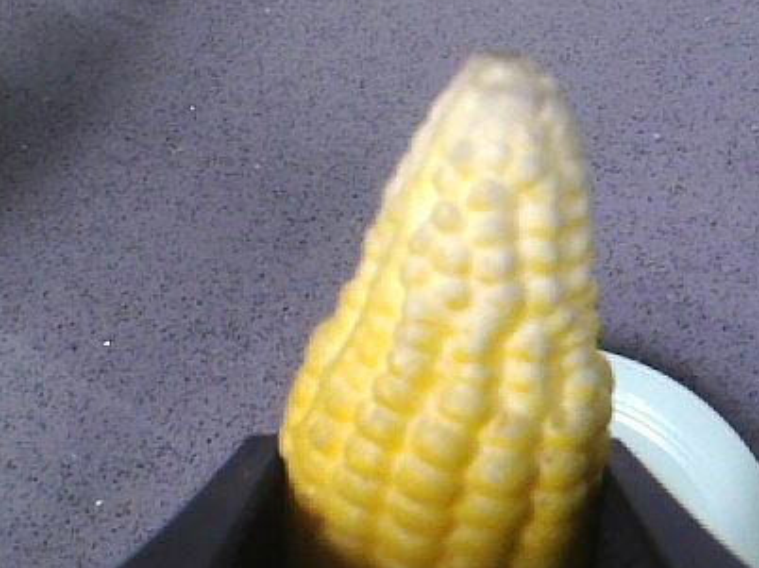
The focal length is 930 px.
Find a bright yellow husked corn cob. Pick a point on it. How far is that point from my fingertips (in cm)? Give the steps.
Where the fingertips would meet: at (439, 502), depth ~ 12.0 cm
Bright yellow husked corn cob: at (444, 438), depth ~ 9.9 cm
Ahead = object depth - fingertip depth = 9.9 - 12.0 = -2.1 cm
Right of the fingertips ~ 0.1 cm
Down from the fingertips ~ -1.2 cm
Straight-line distance = sqrt(ahead**2 + right**2 + down**2) = sqrt((-2.1)**2 + 0.1**2 + (-1.2)**2) = 2.4 cm
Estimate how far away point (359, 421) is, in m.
0.102
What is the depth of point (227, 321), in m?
0.505
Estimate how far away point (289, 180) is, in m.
0.547
